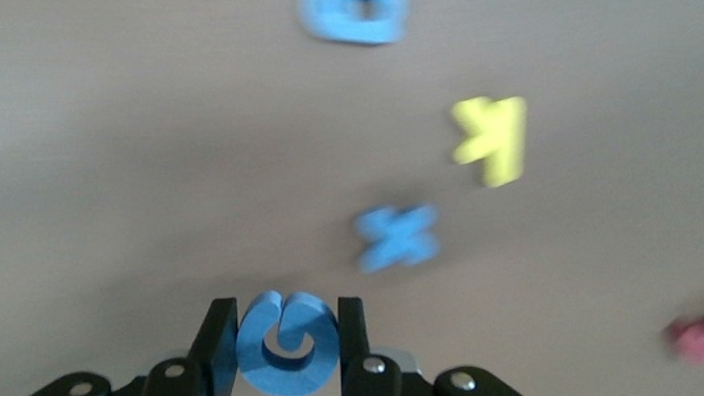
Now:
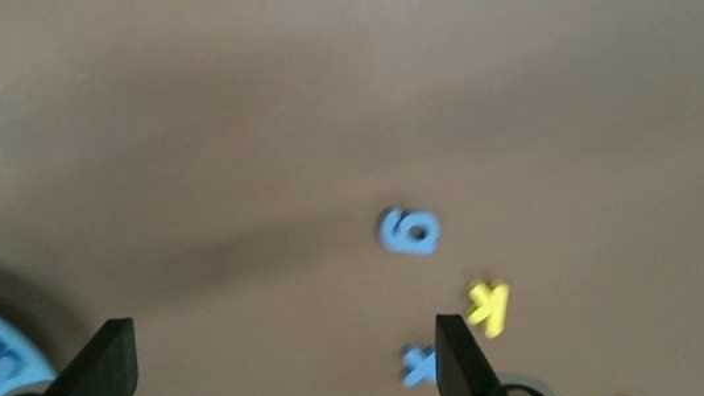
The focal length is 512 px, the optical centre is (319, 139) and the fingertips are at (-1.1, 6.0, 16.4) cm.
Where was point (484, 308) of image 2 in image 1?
[484, 138]
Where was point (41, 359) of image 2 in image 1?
out of view
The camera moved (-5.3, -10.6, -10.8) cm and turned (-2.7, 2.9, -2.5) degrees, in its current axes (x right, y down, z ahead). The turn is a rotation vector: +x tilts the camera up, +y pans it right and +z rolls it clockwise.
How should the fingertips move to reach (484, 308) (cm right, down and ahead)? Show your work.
Match in image 1: (484, 138)
Lens distortion: small
Without the rotation = (484, 138) rotated by (2.7, -2.9, 2.5) degrees = (456, 121)
Parallax in y = 121 - 308 = -187 px
Pixels from centre = 121 - 139 = -18 px
Depth = (focal length * move down - pixels from centre * move ahead) / parallax = (512 * (-10.6) - (-18) * (-10.8)) / (-187) = (-5427.2 - 194.4) / (-187) = -5621.6 / (-187) = 30.1 cm
Right of the camera = (x - centre x) * depth / focal length = (484 - 319) * 30.1 / 512 = 9.7 cm
Down from the camera = (y - centre y) * depth / focal length = (308 - 139) * 30.1 / 512 = 9.9 cm
Offset = (right, down, depth) - fingertips = (9.7, 9.9, 30.1) - (-1.1, 6.0, 16.4) = (10.8, 3.9, 13.7) cm
Between the fingers? no
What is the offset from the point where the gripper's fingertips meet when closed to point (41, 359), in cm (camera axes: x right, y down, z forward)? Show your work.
Match in image 1: out of view, so can't triangulate
Depth by eye ~ 27.7 cm
Right of the camera ~ -15.2 cm
Down from the camera ~ 12.1 cm
Offset = (right, down, depth) - fingertips = (-15.2, 12.1, 27.7) - (-1.1, 6.0, 16.4) = (-14.1, 6.1, 11.3) cm
Between the fingers? no
